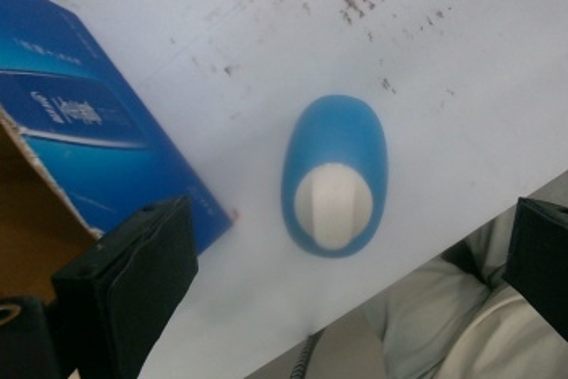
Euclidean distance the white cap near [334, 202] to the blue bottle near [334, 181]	0.9 cm
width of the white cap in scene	3.2 cm
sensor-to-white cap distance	13.9 cm
